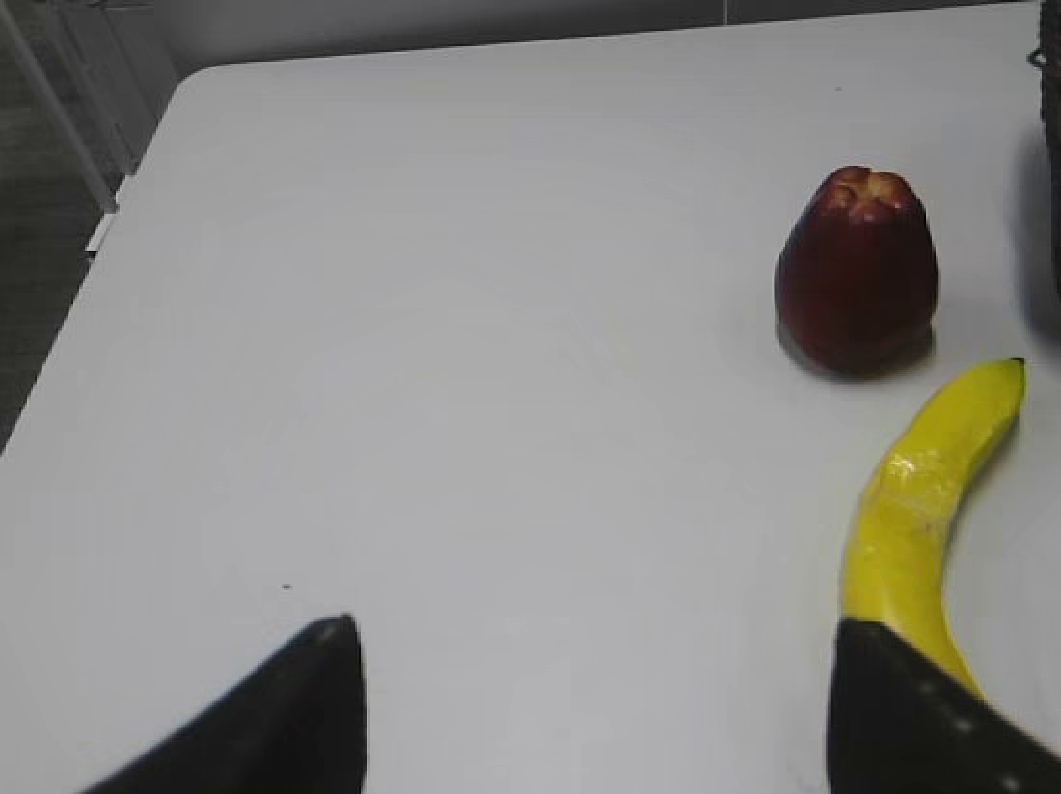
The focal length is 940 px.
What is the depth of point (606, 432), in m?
0.426
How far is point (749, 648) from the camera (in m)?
0.354
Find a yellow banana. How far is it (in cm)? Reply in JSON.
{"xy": [919, 513], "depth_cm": 35.0}
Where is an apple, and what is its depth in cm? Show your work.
Location: (857, 268)
Opposite edges: (856, 166), (856, 378)
Size in pixels = 378 − 166 = 212 px
Actual size ≈ 9.3 cm
Depth = focal length × actual size ÷ size in pixels = 940 × 9.3 ÷ 212 = 41.2 cm
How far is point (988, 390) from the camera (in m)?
0.387
